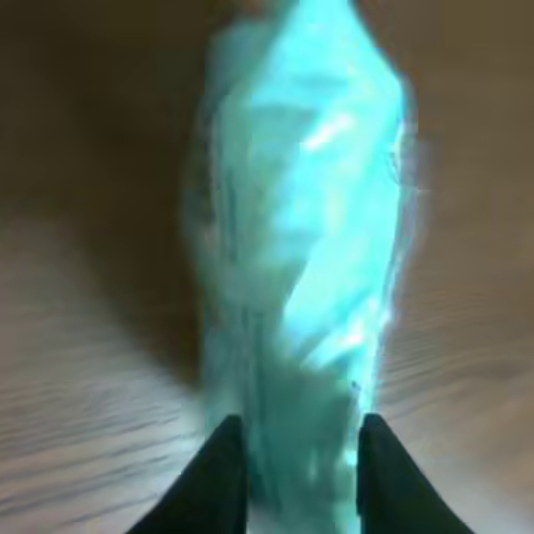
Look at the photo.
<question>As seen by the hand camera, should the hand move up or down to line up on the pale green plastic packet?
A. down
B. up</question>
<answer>B</answer>
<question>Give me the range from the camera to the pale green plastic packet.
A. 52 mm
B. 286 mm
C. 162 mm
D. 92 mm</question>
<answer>D</answer>
